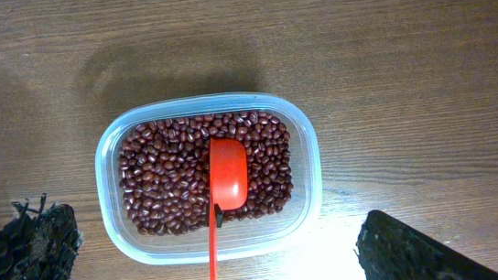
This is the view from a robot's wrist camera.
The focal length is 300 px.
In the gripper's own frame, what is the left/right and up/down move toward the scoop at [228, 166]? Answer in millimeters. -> Right: 4 mm, down: 54 mm.
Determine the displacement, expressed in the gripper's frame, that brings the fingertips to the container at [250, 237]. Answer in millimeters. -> Right: 21 mm, down: 108 mm, forward: 95 mm.
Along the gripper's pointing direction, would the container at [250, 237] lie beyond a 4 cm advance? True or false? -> True.
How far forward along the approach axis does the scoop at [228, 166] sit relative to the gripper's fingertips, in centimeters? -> 11.2 cm.
